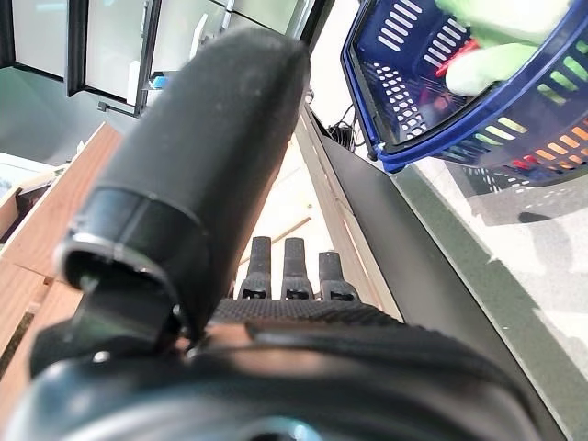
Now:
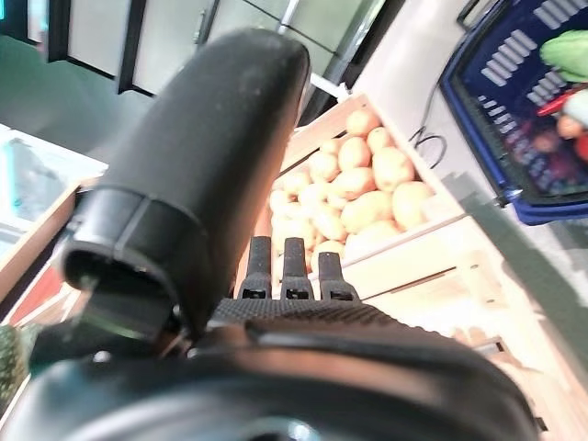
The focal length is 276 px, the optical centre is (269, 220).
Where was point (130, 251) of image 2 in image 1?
on the gripper
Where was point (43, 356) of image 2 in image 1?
on the gripper
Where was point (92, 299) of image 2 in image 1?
on the gripper
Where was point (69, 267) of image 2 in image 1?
on the gripper
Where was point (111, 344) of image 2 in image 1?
on the gripper
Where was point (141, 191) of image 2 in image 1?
on the gripper
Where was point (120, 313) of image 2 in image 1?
on the gripper
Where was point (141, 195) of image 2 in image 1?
on the gripper
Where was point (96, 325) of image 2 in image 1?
on the gripper
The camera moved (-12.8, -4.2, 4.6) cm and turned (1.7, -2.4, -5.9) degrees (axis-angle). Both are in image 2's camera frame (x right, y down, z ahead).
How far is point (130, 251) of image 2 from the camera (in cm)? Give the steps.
In image 1: it moves with the camera, so can't triangulate
Estimated depth ≈ 4.9 cm
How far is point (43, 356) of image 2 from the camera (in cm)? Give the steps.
In image 1: it moves with the camera, so can't triangulate
Estimated depth ≈ 5.0 cm
